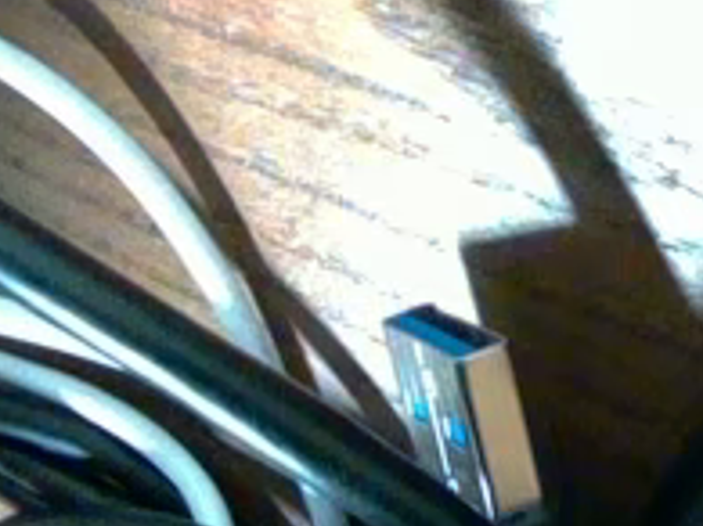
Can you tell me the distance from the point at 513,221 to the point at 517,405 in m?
0.014

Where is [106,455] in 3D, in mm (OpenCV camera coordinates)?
(-23, 19, 115)

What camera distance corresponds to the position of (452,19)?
0.260 feet

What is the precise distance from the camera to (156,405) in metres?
0.112

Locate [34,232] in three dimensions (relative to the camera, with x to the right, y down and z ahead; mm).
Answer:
(-26, -2, 100)

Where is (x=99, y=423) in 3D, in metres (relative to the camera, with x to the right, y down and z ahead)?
(-0.023, 0.015, 0.114)

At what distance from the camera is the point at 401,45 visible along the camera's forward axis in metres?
0.082

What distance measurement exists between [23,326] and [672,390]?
0.062 meters

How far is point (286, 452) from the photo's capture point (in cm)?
9.1

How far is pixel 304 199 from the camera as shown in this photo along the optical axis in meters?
0.094

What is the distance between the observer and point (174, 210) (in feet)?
0.322

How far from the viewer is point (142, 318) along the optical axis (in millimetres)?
96

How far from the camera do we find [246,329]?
0.100m

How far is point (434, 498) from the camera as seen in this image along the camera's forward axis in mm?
88

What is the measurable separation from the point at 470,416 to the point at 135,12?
4.1cm
